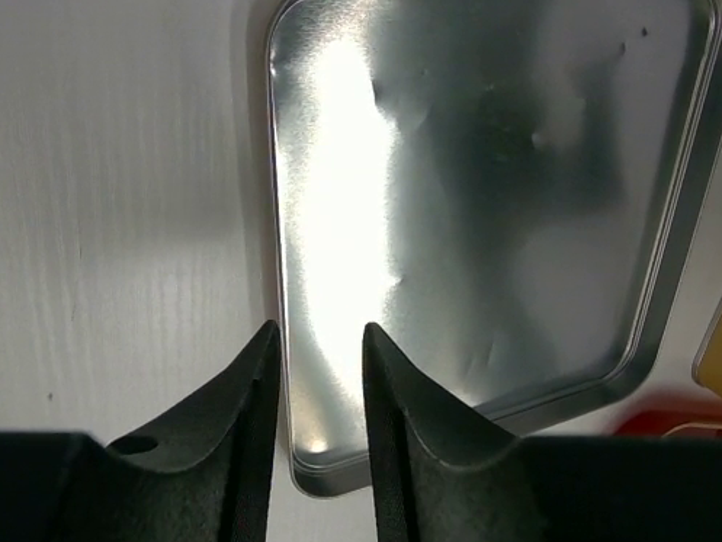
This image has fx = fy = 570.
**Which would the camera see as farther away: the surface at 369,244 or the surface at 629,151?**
The surface at 629,151

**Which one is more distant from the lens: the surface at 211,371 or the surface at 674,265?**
The surface at 674,265

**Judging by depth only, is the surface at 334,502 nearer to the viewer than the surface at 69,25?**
No

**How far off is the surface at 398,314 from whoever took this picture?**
Approximately 217 millimeters

